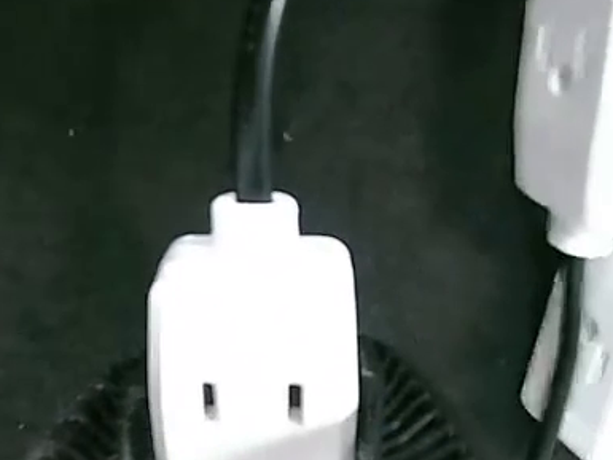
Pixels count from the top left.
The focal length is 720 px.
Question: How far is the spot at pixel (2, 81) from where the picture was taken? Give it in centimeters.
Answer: 12.2

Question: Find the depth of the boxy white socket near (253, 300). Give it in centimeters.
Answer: 10.4

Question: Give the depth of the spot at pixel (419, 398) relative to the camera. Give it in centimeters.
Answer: 10.9

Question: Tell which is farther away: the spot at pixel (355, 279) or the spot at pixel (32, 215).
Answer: spot at pixel (355, 279)

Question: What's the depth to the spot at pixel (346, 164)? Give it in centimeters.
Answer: 14.3

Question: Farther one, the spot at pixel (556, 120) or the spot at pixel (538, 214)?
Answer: spot at pixel (538, 214)

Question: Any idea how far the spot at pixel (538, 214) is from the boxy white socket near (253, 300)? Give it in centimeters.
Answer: 8.1

